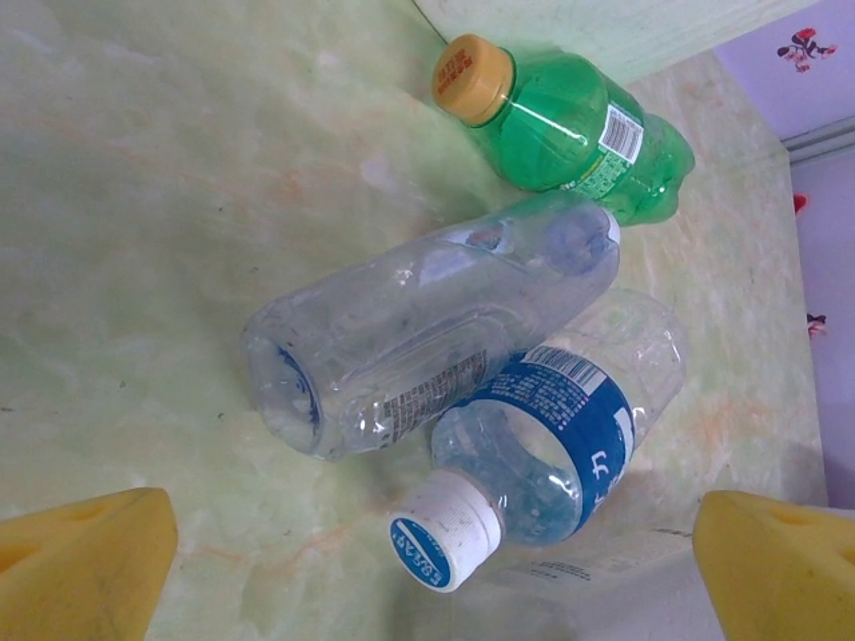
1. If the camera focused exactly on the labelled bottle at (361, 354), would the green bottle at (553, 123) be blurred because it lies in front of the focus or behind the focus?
behind the focus
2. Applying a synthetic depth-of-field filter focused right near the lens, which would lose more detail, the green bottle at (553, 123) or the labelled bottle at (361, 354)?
the green bottle
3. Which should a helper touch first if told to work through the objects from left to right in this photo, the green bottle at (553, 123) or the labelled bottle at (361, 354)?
the labelled bottle
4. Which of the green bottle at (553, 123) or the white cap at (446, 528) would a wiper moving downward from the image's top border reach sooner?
the green bottle
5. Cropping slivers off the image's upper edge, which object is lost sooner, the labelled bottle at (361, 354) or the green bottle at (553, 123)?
the green bottle
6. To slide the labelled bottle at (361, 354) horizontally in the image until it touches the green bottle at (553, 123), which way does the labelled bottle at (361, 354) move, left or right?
right
